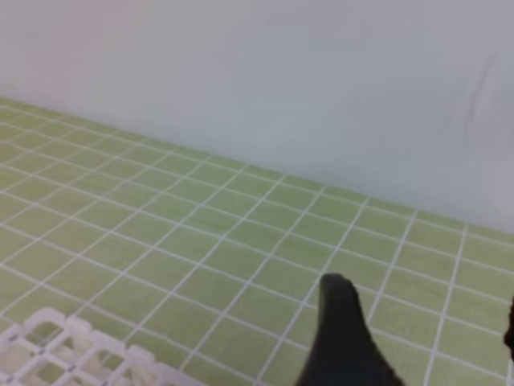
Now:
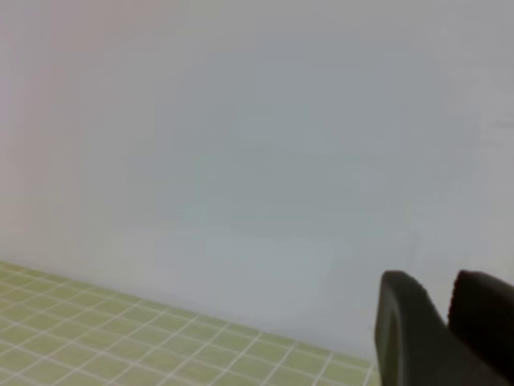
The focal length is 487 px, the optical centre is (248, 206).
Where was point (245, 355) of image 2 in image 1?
[266, 200]
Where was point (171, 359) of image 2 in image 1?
[181, 206]
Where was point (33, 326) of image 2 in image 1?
[21, 168]
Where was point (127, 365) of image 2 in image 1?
[130, 212]
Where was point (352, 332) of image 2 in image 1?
[395, 174]
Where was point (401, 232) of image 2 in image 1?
[475, 44]
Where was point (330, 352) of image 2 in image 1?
[365, 196]
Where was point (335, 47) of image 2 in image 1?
out of view
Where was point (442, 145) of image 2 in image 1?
out of view
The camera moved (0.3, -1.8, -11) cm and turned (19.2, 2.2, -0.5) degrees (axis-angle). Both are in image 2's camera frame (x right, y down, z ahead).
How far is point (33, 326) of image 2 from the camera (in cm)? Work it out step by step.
Same point in image 1: (21, 168)
Lens distortion: small
Corrected for the turn = (21, 168) rotated by (-19.2, -2.2, 0.5) degrees = (-10, 333)
Disparity in x = -10 − 33 = -43 px
Pixels from centre = -10 − 248 = -258 px
Depth = (focal length × move right − pixels from centre × move ahead) / disparity = (487 × 0.3 − (-258) × (-11)) / (-43) = (146.1 − 2838) / (-43) = -2691.9 / (-43) = 62.6 cm
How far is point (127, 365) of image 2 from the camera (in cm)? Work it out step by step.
Same point in image 1: (130, 212)
Lens distortion: small
Corrected for the turn = (130, 212) rotated by (-19.2, -2.2, 0.5) degrees = (101, 382)
Disparity in x = 101 − 127 = -26 px
Pixels from centre = 101 − 248 = -147 px
Depth = (focal length × move right − pixels from centre × move ahead) / disparity = (487 × 0.3 − (-147) × (-11)) / (-26) = (146.1 − 1617) / (-26) = -1470.9 / (-26) = 56.6 cm
